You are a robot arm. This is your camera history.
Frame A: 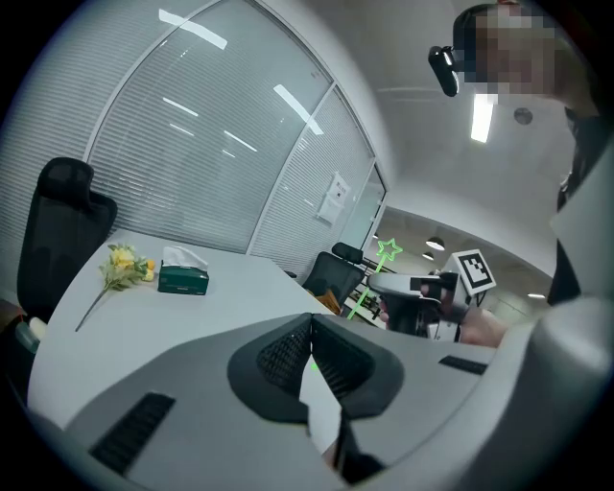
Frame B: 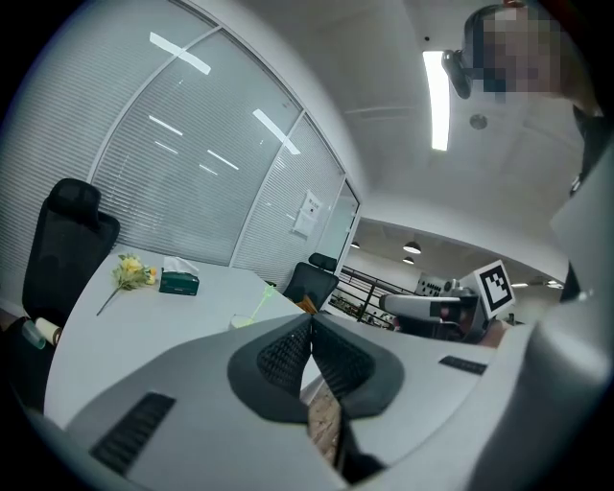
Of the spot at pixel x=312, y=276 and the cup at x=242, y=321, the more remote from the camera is the spot at pixel x=312, y=276.
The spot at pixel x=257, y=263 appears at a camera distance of one hundred thirty centimetres.
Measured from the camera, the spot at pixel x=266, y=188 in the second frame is one hundred seventeen centimetres away.
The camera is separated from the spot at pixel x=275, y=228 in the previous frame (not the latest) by one hundred ten centimetres.
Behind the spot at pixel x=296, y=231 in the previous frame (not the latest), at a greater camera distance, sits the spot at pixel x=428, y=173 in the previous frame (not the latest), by eighty-nine centimetres.
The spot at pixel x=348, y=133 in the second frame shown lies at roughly one hundred eighty-four centimetres from the camera.
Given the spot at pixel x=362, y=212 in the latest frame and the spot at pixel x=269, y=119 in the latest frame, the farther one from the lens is the spot at pixel x=362, y=212 in the latest frame.
